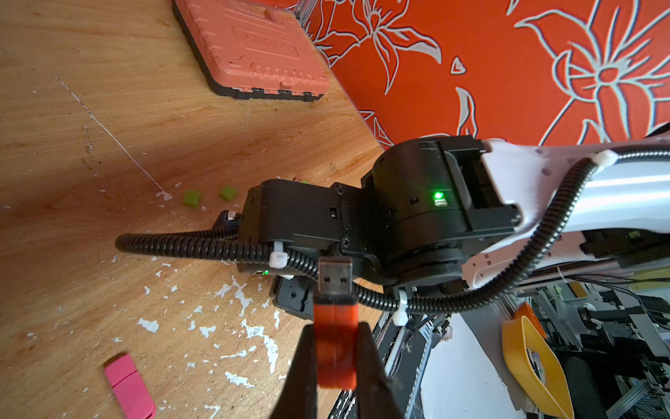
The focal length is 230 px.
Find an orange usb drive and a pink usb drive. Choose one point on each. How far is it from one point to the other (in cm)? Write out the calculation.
Orange usb drive: pixel (333, 351), depth: about 8.2 cm
Pink usb drive: pixel (131, 391), depth: about 21.2 cm
Difference in the image plane: about 21.8 cm
Depth difference = 21.2 - 8.2 = 13.0 cm
Straight-line distance = sqrt(difference in the image plane^2 + depth difference^2) = sqrt(21.8^2 + 13.0^2) = 25.4 cm
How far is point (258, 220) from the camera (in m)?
0.151
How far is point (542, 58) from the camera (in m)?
0.520
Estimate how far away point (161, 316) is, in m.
0.250
